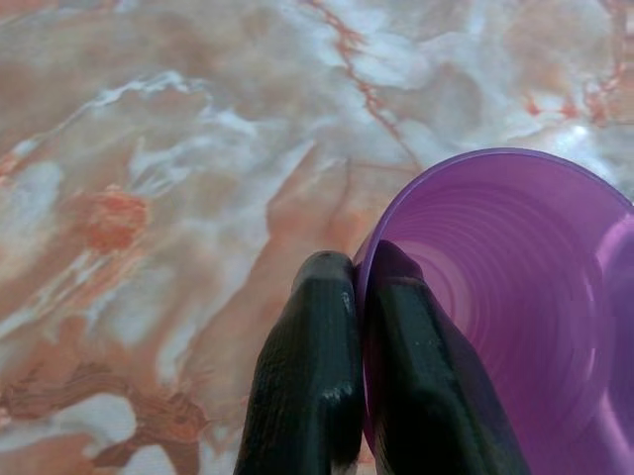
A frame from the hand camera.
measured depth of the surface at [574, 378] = 12 cm
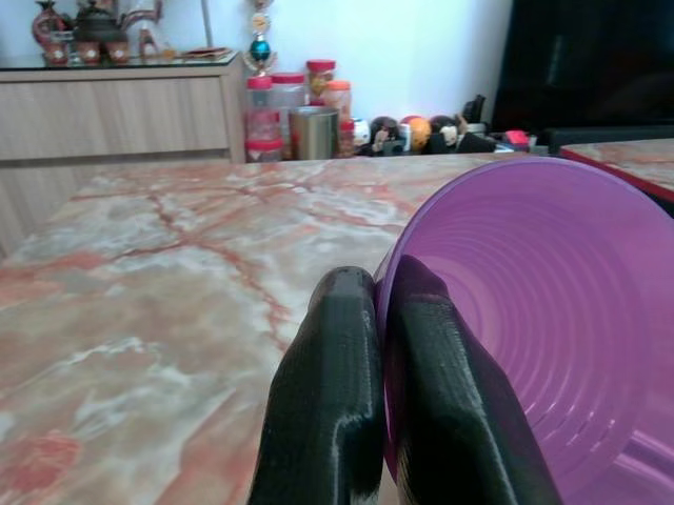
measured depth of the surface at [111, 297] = 42 cm
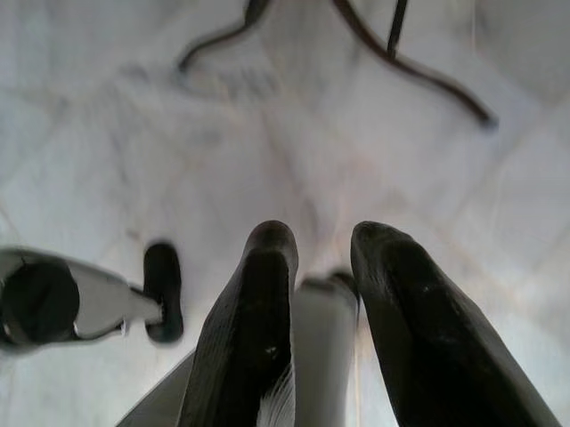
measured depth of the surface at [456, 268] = 61 cm
